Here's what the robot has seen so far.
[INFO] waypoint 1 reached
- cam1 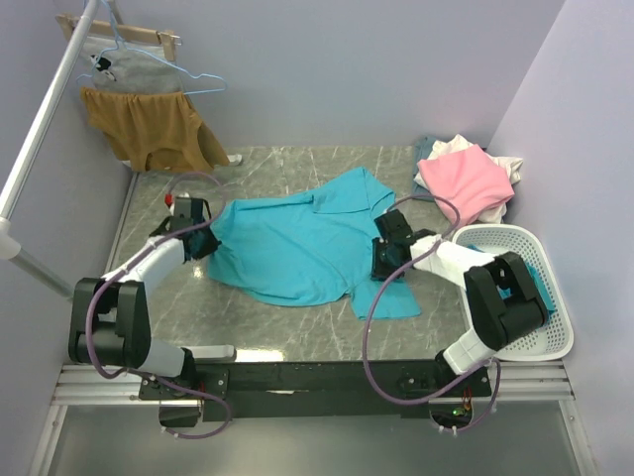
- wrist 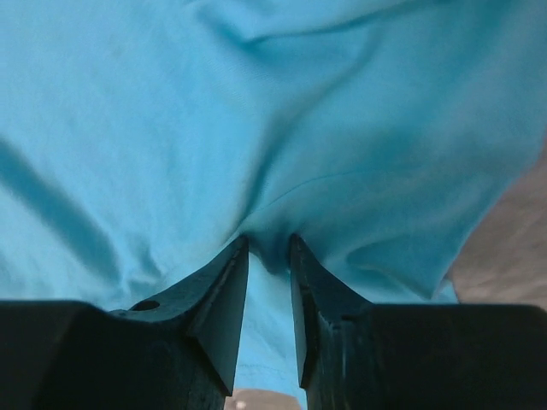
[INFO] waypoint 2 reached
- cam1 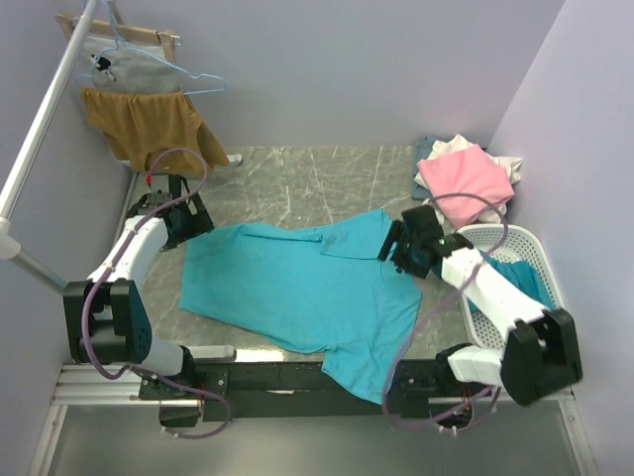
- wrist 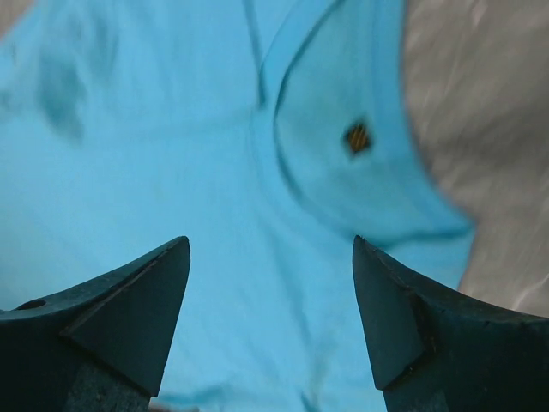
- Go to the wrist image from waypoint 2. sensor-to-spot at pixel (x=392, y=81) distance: 18.3cm
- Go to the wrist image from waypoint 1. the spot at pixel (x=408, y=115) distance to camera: 11.3cm
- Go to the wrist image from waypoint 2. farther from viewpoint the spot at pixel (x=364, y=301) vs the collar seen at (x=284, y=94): the collar seen at (x=284, y=94)
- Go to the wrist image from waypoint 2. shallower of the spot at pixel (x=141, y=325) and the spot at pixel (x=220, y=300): the spot at pixel (x=141, y=325)
